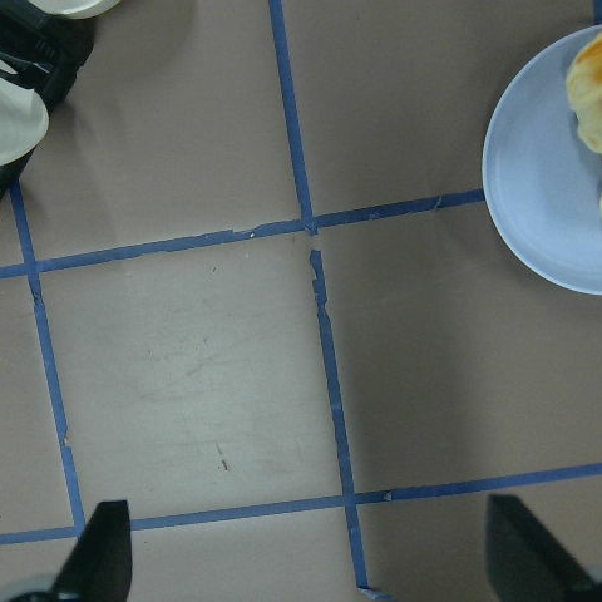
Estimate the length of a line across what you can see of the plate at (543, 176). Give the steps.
Actual size: about 18.2 cm
Opposite edges: (542, 51), (582, 291)
Apparent size = sqrt((582 - 542)^2 + (291 - 51)^2) = 243 px
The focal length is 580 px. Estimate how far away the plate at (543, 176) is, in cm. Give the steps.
Depth = focal length * actual size / apparent size = 580 * 18.2 / 243 = 43.4 cm
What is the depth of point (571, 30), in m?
0.445
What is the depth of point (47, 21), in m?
0.425
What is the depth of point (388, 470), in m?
0.493
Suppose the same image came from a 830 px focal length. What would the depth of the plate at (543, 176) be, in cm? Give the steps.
Depth = focal length * actual size / apparent size = 830 * 18.2 / 243 = 62.2 cm
